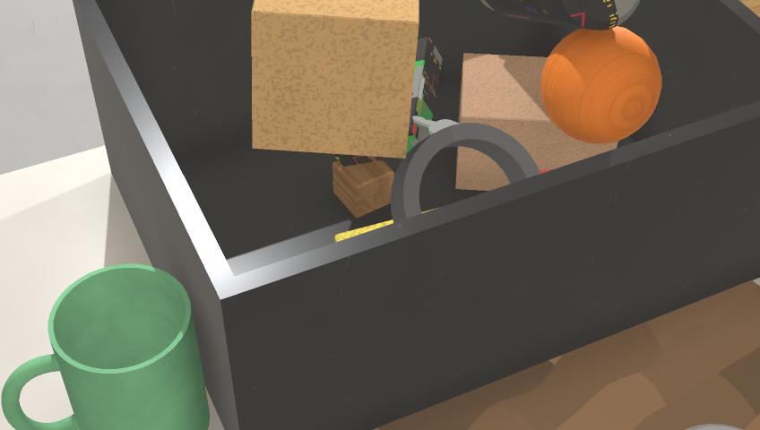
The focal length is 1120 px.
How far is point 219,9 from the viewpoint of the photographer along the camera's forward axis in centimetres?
79.8

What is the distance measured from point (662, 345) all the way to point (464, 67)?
0.25 metres

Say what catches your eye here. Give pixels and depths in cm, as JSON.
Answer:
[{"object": "block", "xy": [363, 185], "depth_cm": 81.2}]

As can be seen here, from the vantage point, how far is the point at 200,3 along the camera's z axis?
2.585 feet

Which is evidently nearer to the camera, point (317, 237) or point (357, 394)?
point (357, 394)

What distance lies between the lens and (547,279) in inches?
26.73

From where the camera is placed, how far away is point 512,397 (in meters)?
0.72

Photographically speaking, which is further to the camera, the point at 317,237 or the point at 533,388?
the point at 317,237

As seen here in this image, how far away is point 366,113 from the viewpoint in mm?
682

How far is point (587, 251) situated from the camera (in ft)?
2.22

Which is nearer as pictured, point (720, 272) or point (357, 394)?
point (357, 394)

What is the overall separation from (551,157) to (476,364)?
19.1 centimetres

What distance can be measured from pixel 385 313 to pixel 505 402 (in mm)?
137

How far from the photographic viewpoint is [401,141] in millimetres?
695

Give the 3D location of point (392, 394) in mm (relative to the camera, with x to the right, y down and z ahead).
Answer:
(8, 111, 689)

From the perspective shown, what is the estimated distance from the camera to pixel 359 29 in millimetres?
646

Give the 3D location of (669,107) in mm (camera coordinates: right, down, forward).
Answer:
(216, -81, 836)

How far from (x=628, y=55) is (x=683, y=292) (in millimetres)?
167
